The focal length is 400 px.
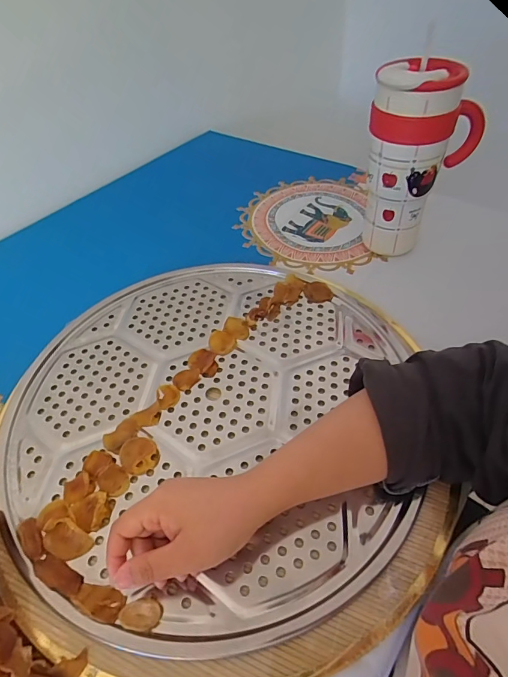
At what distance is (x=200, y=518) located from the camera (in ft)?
1.005

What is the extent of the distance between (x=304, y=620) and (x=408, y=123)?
1.667 feet

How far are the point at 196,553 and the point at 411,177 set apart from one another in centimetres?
48.7

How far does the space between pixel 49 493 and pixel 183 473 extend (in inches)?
5.11

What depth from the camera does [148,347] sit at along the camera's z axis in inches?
20.14

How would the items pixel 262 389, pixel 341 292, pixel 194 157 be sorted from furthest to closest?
pixel 194 157
pixel 341 292
pixel 262 389

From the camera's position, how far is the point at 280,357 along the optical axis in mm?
490

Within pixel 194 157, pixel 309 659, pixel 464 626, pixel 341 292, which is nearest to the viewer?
pixel 464 626

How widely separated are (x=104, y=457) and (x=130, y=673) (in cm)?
17.9

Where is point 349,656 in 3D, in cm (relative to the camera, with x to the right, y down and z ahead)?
(7.2, 23.8, 30.2)

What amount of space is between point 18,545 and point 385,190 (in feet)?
1.879

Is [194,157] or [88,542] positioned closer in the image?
[88,542]

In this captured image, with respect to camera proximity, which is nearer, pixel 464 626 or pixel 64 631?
pixel 464 626

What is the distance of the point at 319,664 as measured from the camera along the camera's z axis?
11.85 inches

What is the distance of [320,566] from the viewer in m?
0.341

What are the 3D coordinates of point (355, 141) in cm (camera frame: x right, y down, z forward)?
(18.2, -35.2, 72.3)

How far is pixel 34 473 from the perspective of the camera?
40.7cm

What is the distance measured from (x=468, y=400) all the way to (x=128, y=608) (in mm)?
322

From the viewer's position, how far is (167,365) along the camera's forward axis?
0.490m

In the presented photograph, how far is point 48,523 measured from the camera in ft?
1.201

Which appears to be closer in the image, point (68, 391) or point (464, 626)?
point (464, 626)

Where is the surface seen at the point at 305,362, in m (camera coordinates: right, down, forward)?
(0.062, 0.029, 0.482)

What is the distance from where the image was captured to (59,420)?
0.445m
